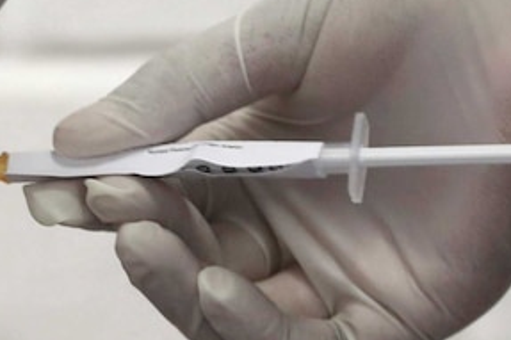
Longest side of the white label on syringe @ (178, 161) — how long? Answer in a sentence.
=> My estimate is 0.068 meters.
